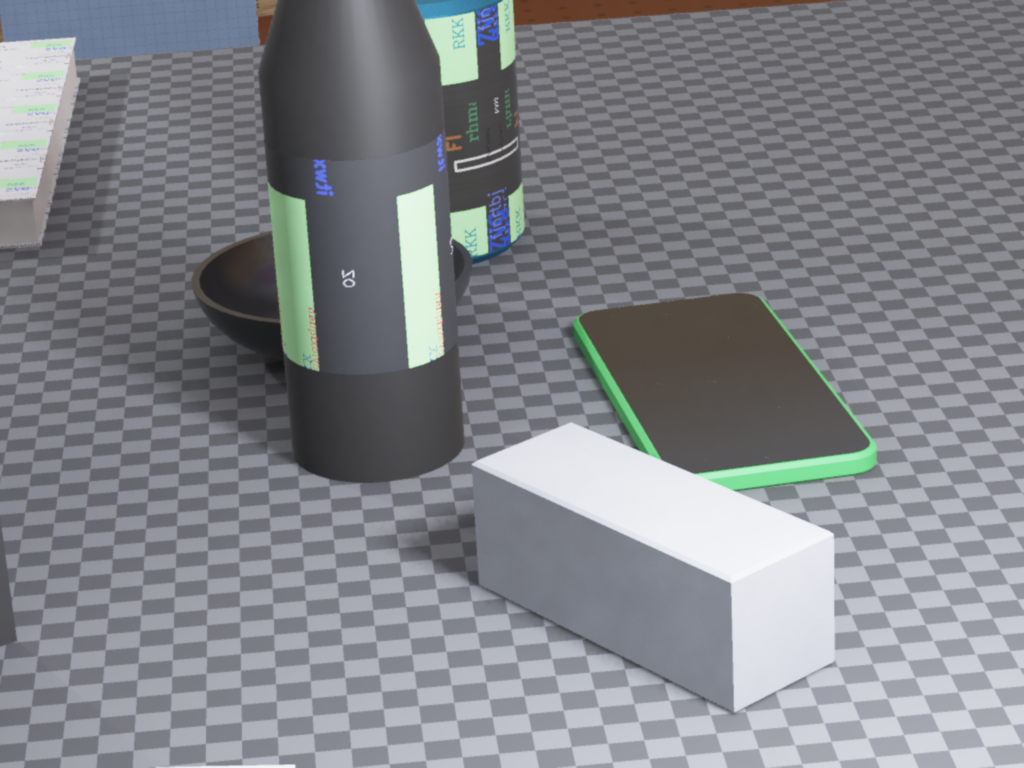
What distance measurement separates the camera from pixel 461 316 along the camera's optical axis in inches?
42.66

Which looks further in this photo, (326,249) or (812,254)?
(812,254)

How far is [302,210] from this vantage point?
917 millimetres

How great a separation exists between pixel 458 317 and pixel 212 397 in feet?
0.36

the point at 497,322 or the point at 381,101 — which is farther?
the point at 497,322

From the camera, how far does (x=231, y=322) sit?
1.02 meters

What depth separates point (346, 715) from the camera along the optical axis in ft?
2.65

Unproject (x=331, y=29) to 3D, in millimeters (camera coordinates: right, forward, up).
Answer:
(-57, 894, 113)

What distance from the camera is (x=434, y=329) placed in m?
0.94

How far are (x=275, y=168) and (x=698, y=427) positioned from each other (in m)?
0.17

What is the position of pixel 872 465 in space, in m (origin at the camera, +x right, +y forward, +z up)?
(0.120, 0.938, -0.027)

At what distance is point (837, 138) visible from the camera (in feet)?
4.12

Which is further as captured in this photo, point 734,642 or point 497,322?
point 497,322

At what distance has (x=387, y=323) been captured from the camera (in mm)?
928

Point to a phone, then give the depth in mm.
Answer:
[723,392], 984 mm

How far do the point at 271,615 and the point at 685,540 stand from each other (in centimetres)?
14.2

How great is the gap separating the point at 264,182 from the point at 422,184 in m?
0.33

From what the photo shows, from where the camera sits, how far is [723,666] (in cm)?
79.3
